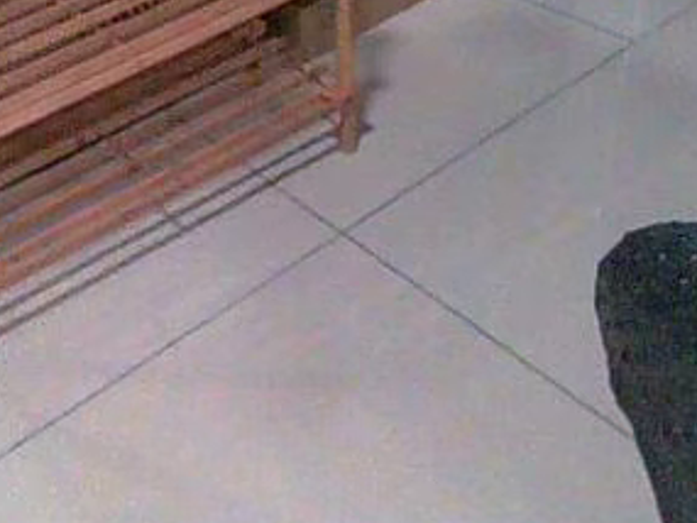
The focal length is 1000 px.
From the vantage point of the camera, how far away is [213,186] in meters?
1.156

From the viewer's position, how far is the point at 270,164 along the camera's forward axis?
1.181 meters

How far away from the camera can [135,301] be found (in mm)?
1038

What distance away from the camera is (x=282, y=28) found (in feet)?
4.168

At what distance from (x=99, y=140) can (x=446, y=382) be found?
505 millimetres

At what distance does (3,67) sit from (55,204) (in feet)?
0.581

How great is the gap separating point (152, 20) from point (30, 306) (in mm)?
333

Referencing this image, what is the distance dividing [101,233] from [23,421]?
230 mm

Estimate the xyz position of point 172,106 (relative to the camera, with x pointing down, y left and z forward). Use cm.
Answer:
(-19.3, 21.9, 121.1)

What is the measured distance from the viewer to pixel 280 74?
125.2 cm

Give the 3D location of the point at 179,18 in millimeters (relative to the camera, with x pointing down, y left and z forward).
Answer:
(-254, 176, 1013)

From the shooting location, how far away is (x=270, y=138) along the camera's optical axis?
46.04 inches

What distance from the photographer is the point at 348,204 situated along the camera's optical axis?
3.713 ft

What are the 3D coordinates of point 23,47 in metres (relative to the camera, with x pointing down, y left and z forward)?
(-0.218, 0.331, 0.969)

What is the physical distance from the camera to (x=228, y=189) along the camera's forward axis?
115.2cm

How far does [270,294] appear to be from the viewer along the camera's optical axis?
1040 millimetres
